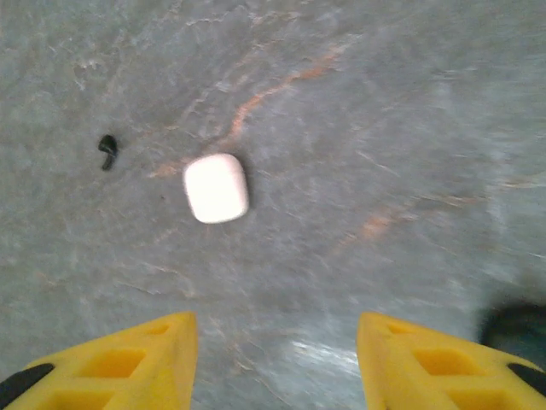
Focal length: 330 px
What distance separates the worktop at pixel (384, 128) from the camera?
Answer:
It's 18.6 cm away.
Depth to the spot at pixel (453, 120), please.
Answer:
The depth is 17.0 cm.
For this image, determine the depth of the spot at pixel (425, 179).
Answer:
Depth: 17.9 cm.
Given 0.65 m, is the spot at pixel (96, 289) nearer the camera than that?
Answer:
yes
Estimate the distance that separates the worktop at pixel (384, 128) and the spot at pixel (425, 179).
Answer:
approx 3.6 cm
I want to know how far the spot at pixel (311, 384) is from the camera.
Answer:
I'd say 22.7 cm.
